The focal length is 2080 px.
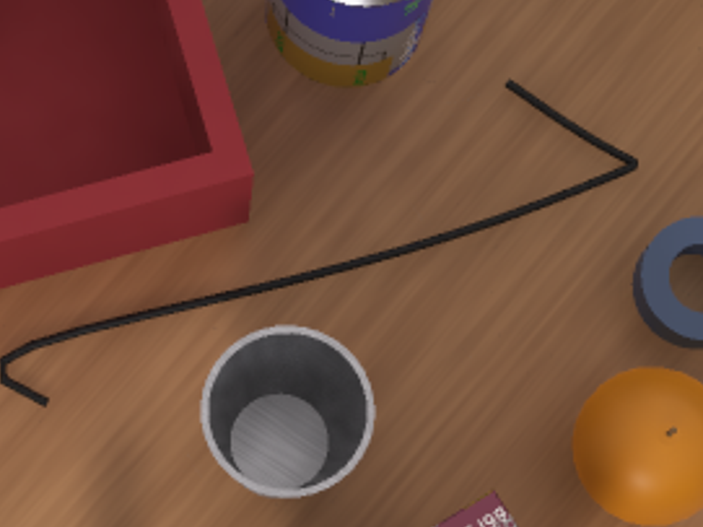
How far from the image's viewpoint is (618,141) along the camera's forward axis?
0.965 meters

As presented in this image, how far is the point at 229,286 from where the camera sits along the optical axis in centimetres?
93.3

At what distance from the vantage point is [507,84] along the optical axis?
963mm

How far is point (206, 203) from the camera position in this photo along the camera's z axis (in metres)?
0.891

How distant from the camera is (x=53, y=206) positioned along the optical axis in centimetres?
85.9

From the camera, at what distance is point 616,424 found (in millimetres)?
873

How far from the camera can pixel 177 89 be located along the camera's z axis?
95.1cm
